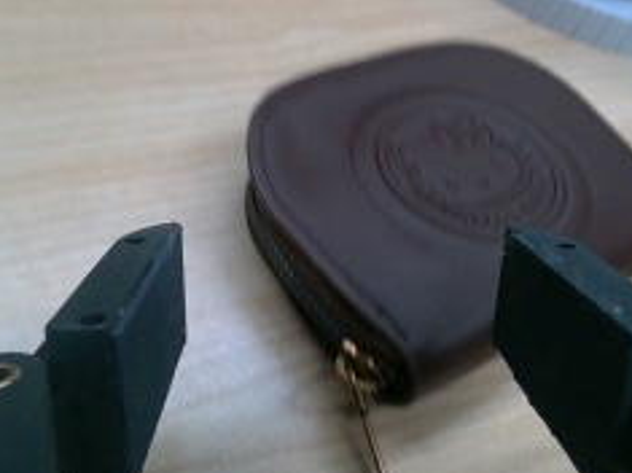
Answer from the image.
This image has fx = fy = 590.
What's the depth of the pouch seen at column 469, row 181 in this frame (cm)? Roughly is fine.
Looks like 15 centimetres.
Find the distance between the surface at column 520, row 216 and the camera. Give it in cm. Roughly is fine.
Somewhere near 14 centimetres.
Depth to the surface at column 383, row 200, please. Give it in cm. Roughly is fine.
I'd say 14 centimetres.
Measure the surface at column 143, row 262 to the surface at column 383, row 200, straight line. Give it in cm. Roughly is fine.
Somewhere around 7 centimetres.
Tell which is farther away: the surface at column 576, row 245 or the surface at column 264, row 353.
The surface at column 264, row 353 is further.
Say which is nearer to the lens: the surface at column 173, row 466 or the surface at column 20, row 200.
The surface at column 173, row 466, by the look of it.
Judging from the image, how far is the pouch seen at column 469, row 181 from the surface at column 264, row 353 (cm)? Roughly is fine.
Roughly 6 centimetres.
